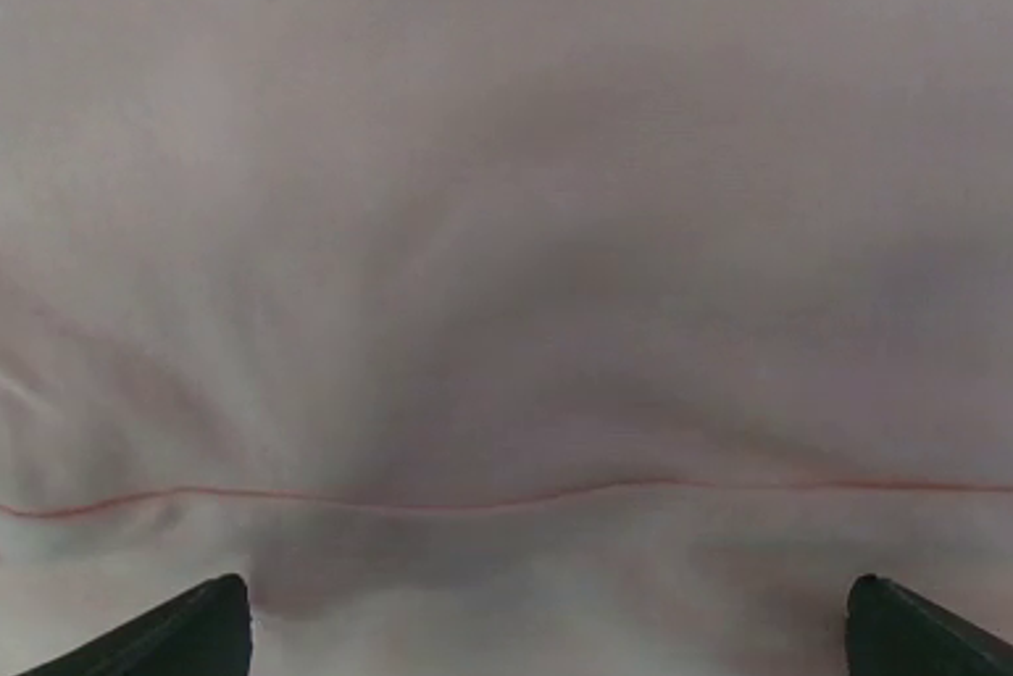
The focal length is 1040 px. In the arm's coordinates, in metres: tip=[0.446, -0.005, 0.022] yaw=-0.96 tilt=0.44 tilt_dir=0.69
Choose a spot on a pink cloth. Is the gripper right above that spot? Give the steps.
Pink cloth: pixel (535, 227)
Going straight down, the gripper lands at: (548, 571)
Gap right in the picture ≈ -0.001 m
Gap up in the picture ≈ 0.052 m
Picture right, in the arm's axes = (cos(yaw), sin(yaw)) = (cos(-0.96), sin(-0.96)) = (0.574, -0.819)
Picture up, in the arm's axes = (-sin(yaw), cos(yaw)) = (0.819, 0.574)
Move = gap right · picture right + gap up · picture up = -0.001 · (0.574, -0.819) + 0.052 · (0.819, 0.574) = (0.042, 0.031) m
Goal = tip + move = (0.446, -0.005) + (0.042, 0.031) = (0.488, 0.026) m
Distance to move = √(0.042² + 0.031²) = 0.052 m
Lined up (within 0.02 m)? 0.052 ≥ 0.02, so no
